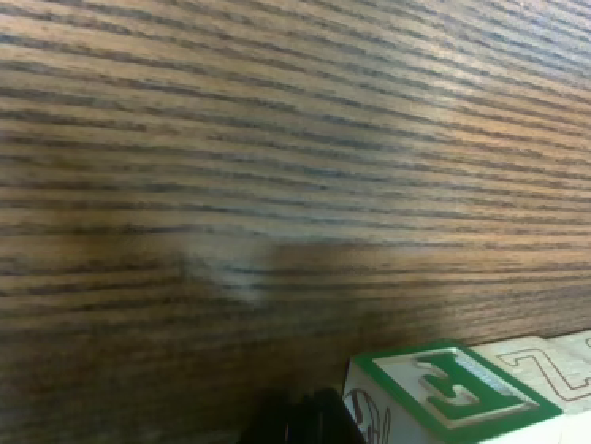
<question>Give me the depth of pixel column 369, row 68. Tell me briefly.</question>
<answer>Looking through the camera, pixel column 369, row 68 is about 0.085 m away.</answer>
<question>quick q: pixel column 490, row 143 farther from cam than pixel column 144, row 34? (yes/no)</question>
<answer>yes</answer>
<question>depth from camera for pixel column 38, row 126
Tell me briefly.</question>
<answer>Pixel column 38, row 126 appears at a camera distance of 0.065 m.</answer>
